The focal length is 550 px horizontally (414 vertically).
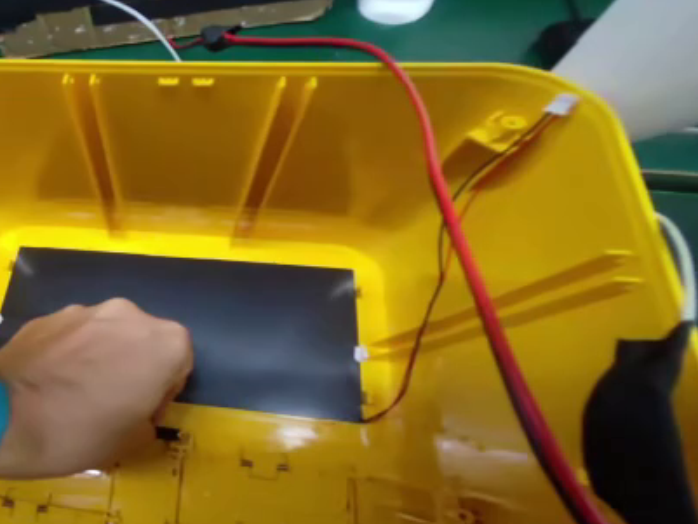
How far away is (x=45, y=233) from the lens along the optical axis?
29.6 cm

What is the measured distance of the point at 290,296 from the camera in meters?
0.641

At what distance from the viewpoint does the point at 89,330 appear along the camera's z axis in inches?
7.43

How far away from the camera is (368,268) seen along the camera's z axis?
33.8cm

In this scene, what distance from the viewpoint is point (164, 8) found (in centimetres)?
35.2

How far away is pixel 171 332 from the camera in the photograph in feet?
0.674
